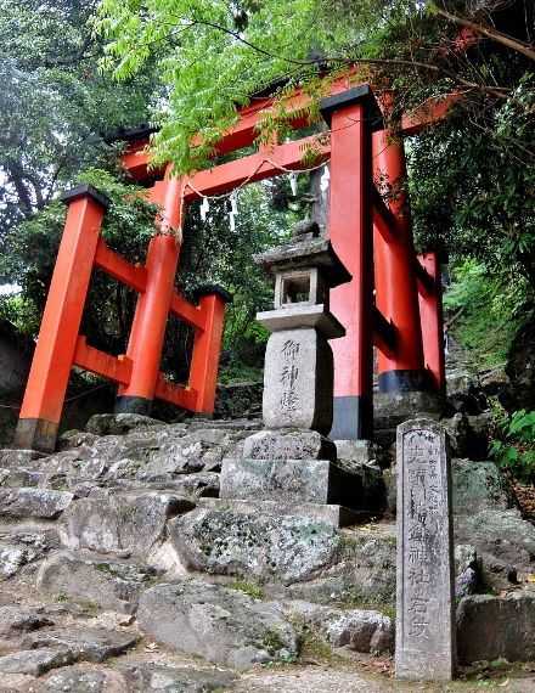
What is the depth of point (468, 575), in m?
2.88
